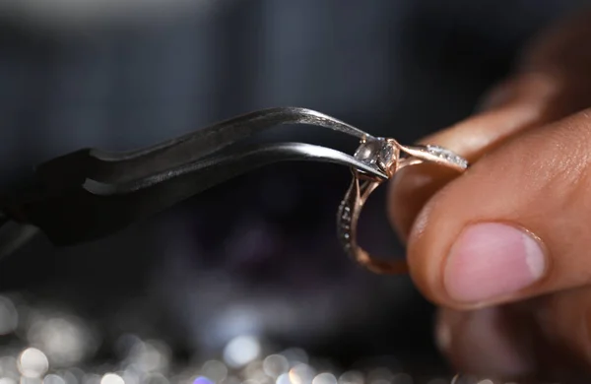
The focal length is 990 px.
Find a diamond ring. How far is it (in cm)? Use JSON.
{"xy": [367, 184], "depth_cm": 13.1}
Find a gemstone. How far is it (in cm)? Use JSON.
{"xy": [375, 152], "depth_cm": 12.5}
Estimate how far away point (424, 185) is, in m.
0.150
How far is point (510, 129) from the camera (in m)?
0.159
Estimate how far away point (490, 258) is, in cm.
13.9
